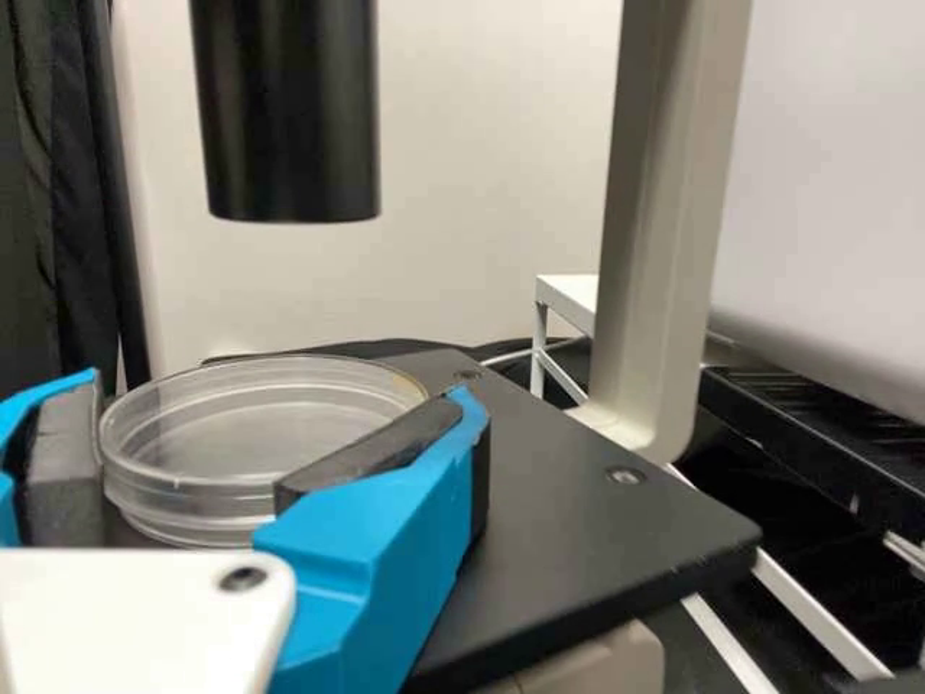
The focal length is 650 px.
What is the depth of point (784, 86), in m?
0.31
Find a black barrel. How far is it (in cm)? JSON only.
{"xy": [284, 65], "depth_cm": 13.8}
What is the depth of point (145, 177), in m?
0.81
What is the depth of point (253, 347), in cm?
91.4
